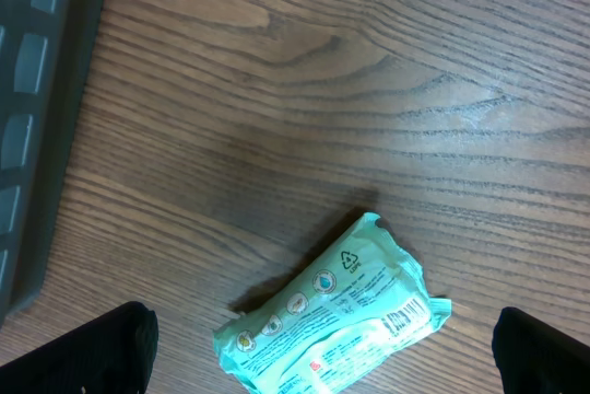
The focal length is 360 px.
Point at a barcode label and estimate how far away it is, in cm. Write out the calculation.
Location: (410, 317)
Edge pixels: (389, 330), (424, 306)
Size in pixels = √((424 − 389)² + (330 − 306)²) = 42 px
Real size ≈ 2.4 cm
Distance from the camera = focal length × real size ÷ size in pixels = 360 × 2.4 ÷ 42 = 20.6 cm
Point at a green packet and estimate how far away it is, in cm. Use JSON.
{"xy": [354, 310], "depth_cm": 19.3}
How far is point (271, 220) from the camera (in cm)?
21.4
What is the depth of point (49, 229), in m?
0.225
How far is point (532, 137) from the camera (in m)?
0.190
